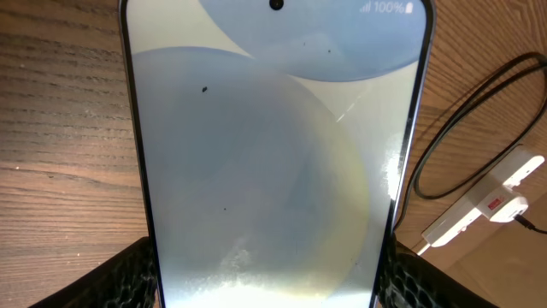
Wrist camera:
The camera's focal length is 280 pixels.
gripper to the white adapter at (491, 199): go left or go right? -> right
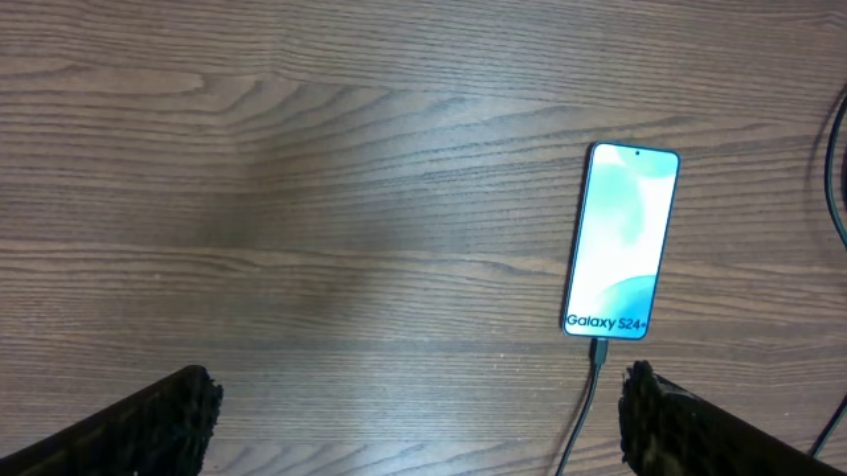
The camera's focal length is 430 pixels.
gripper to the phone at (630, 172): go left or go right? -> right
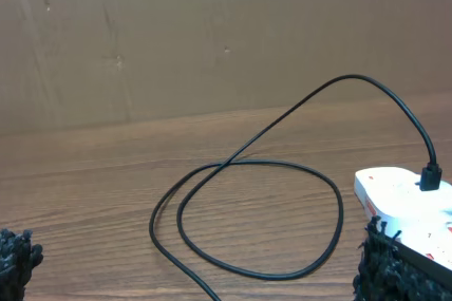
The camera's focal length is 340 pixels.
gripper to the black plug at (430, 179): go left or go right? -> right
